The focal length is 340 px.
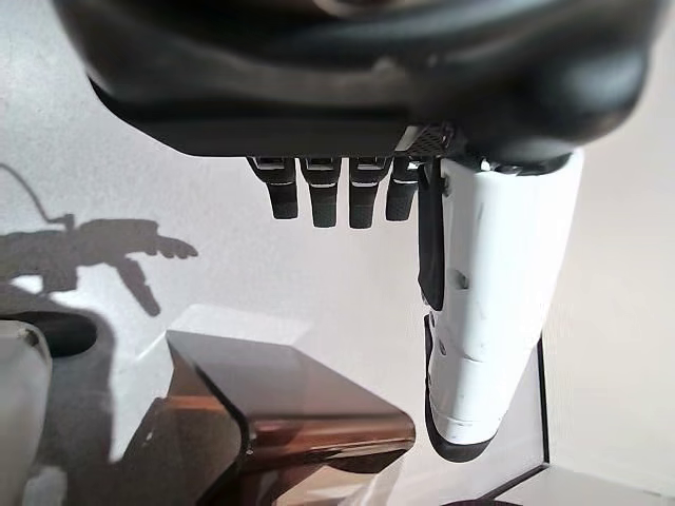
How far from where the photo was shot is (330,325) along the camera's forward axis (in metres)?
0.867

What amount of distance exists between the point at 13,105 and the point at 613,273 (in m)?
1.817

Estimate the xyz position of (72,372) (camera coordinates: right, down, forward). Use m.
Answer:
(-0.428, 0.191, 0.534)

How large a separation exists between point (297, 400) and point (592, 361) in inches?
58.67

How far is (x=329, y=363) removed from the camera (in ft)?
2.786

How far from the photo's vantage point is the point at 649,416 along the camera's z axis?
1253 mm

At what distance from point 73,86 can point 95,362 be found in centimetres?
45.4

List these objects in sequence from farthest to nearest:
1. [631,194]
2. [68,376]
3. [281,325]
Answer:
[631,194] → [281,325] → [68,376]

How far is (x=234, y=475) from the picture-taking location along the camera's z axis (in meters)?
0.311

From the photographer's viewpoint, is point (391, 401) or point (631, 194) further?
point (631, 194)

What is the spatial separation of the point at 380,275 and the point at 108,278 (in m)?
0.657

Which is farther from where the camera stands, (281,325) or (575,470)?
(575,470)

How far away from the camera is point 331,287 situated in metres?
0.884

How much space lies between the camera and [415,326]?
1.076 m

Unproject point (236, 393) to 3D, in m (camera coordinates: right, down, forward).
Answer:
(-0.124, 0.161, 0.384)

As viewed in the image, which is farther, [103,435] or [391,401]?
[391,401]

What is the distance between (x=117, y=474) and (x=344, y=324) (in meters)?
0.524

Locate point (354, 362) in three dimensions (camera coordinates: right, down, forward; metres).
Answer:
(0.016, 0.296, 0.902)

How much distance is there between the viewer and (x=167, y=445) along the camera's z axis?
1.994 feet

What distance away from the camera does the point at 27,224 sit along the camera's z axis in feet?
1.689

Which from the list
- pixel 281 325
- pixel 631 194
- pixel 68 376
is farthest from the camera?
pixel 631 194

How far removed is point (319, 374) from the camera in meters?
0.570

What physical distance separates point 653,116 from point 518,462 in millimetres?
1419
